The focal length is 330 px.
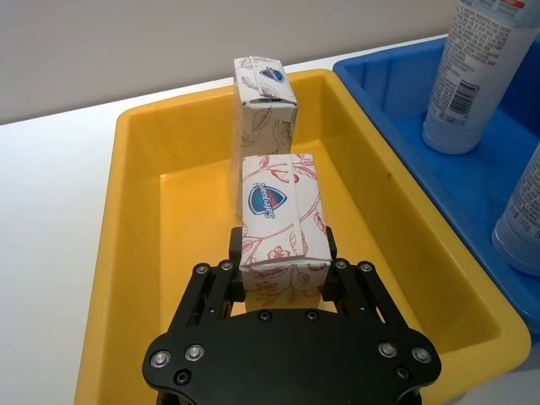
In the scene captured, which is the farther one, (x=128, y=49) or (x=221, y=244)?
(x=128, y=49)

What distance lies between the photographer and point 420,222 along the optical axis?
17.5 centimetres

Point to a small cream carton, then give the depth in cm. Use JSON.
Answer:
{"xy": [278, 212], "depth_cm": 15.1}

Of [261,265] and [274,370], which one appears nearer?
[274,370]

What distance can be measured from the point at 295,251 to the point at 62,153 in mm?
305

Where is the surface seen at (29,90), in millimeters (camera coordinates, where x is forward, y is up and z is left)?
(342, 117, 250)

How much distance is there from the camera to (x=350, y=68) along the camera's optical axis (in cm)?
28.0

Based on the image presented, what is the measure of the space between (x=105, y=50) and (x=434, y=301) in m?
0.37

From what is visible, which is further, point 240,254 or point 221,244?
point 221,244

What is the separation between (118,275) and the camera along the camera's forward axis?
0.17 meters

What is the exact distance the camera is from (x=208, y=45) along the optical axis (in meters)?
0.36

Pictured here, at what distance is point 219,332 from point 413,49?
28.3 centimetres

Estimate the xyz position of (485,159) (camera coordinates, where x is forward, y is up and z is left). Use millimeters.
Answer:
(289, 38, -190)

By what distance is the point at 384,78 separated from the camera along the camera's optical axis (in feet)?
0.97

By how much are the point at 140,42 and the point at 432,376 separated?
37.2 centimetres

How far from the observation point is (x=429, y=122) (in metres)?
0.29

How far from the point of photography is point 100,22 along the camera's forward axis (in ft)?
1.04

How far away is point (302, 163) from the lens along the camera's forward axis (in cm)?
16.6
